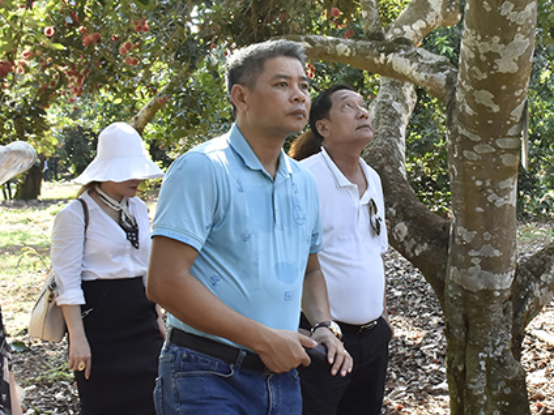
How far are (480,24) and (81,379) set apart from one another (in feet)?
8.49

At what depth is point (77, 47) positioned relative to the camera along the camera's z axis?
6.27 metres

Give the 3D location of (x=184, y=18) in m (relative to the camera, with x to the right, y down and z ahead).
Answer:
(-0.72, -1.50, 6.08)

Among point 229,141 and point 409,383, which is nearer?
point 229,141

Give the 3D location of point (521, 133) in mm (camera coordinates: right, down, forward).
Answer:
(1158, -352, 3374)

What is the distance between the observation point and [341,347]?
2.53 m

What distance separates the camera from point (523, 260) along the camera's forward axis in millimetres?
3938

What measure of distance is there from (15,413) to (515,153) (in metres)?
2.36

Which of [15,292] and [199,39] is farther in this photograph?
[15,292]

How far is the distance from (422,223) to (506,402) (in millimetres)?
1094

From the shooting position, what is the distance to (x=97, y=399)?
379 cm

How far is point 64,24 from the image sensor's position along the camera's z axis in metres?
6.39

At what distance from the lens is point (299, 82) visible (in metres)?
2.44

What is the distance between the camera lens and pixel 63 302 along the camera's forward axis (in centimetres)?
361

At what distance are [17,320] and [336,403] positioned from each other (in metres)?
6.66

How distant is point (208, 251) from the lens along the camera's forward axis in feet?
7.51

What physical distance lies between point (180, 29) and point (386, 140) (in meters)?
2.06

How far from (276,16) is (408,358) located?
314 centimetres

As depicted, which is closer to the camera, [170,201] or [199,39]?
[170,201]

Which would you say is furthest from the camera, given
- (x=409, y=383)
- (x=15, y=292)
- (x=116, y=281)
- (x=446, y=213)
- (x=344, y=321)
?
(x=446, y=213)

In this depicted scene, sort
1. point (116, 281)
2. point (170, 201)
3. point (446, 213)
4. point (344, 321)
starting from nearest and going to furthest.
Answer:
1. point (170, 201)
2. point (344, 321)
3. point (116, 281)
4. point (446, 213)

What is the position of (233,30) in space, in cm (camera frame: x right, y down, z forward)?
(-36, -152, 651)

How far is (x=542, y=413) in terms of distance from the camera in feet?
15.3
